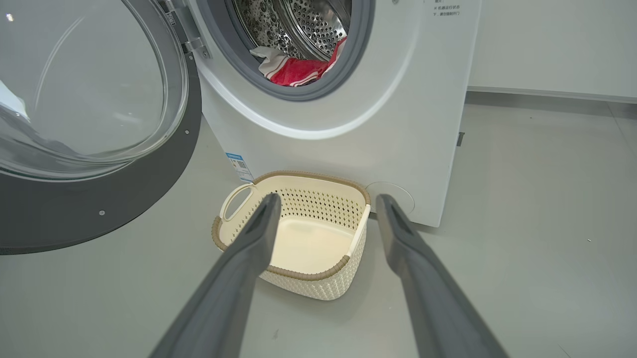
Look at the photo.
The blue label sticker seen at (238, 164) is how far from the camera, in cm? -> Looks like 67.7 centimeters.
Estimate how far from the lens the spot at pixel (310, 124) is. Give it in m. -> It's roughly 0.487 meters from the lens.
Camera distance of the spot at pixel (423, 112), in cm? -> It's 35.8 centimeters away.
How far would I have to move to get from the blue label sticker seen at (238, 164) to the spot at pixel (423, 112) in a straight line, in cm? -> About 49.7 centimeters apart.
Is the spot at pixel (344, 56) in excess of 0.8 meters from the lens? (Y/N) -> N.
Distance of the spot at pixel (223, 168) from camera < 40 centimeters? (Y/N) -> N.
